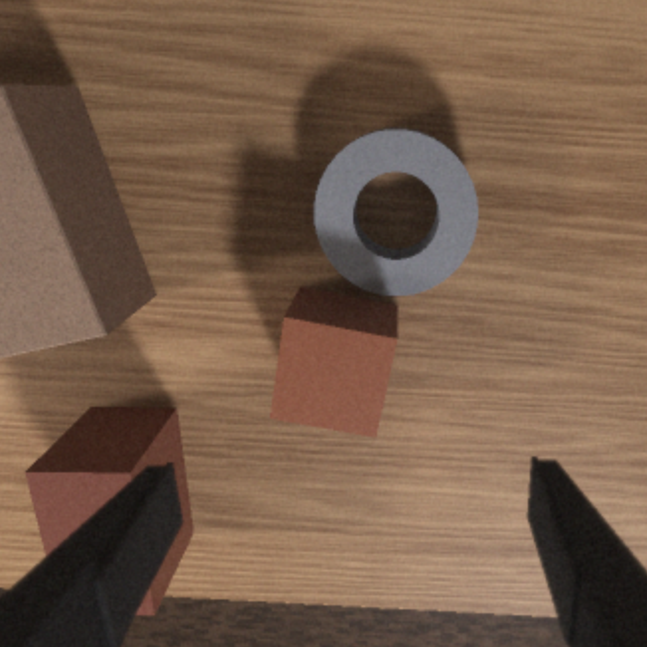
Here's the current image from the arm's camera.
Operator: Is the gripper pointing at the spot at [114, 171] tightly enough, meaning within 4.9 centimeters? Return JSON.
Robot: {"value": false}
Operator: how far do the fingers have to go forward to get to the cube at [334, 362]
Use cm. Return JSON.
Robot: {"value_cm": 11.6}
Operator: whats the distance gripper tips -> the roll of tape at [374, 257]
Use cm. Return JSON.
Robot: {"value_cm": 13.9}
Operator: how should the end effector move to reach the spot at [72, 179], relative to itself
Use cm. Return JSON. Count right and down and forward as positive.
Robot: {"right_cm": -10.3, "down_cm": -4.3, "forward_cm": 12.6}
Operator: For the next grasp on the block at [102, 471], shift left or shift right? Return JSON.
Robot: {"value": "left"}
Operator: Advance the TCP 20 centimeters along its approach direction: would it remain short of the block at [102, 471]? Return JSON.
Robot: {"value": false}
